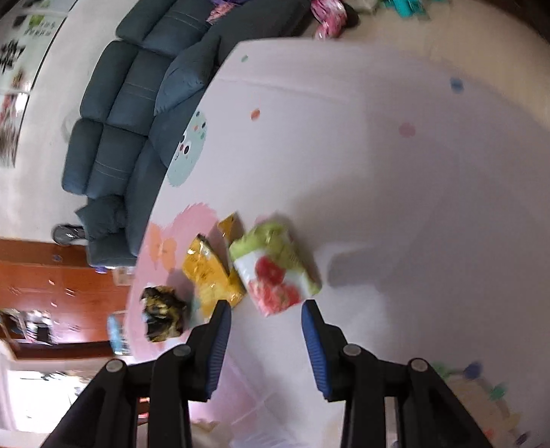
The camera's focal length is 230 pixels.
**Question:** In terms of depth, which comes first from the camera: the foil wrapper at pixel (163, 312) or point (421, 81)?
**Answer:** point (421, 81)

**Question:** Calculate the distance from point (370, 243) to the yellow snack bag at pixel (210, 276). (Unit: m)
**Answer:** 0.138

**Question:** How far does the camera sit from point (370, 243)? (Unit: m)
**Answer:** 0.135

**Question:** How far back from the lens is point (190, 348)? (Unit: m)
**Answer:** 0.072

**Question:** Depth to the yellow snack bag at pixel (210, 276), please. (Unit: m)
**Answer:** 0.199

